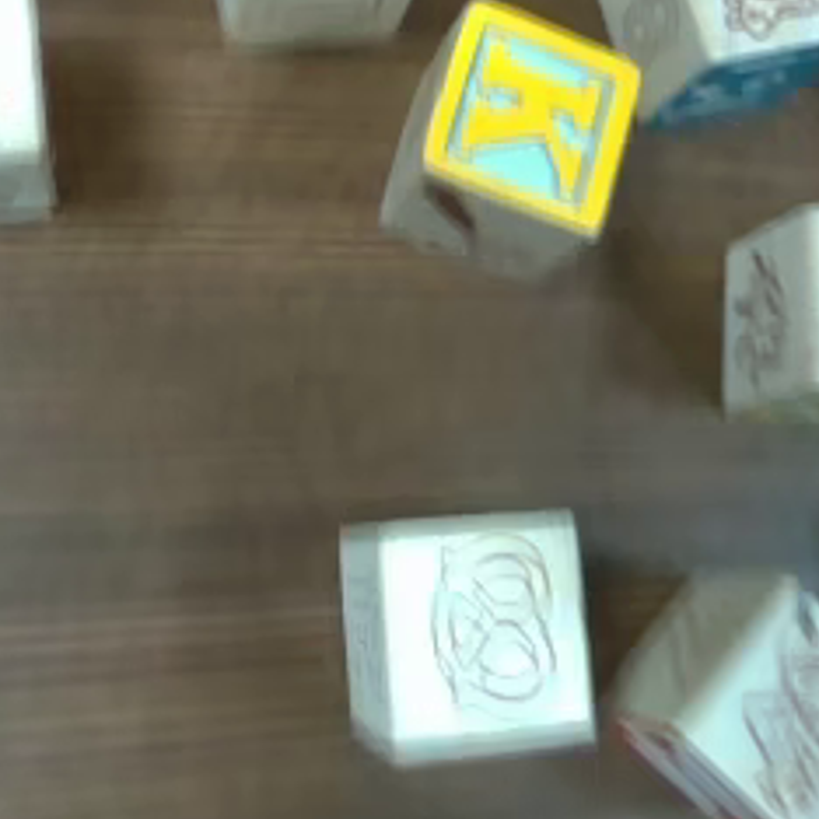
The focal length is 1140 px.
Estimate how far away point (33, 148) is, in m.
0.16
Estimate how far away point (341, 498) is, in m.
0.19
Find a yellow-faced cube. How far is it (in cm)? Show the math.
Location: (519, 124)
Endpoints: (476, 261), (555, 25)
Apparent size = √((555 − 476)² + (261 − 25)²) = 249 px
Physical size ≈ 4.0 cm
Depth = focal length × physical size / apparent size = 1140 × 4.0 / 249 = 18.3 cm
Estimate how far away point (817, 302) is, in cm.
18.1
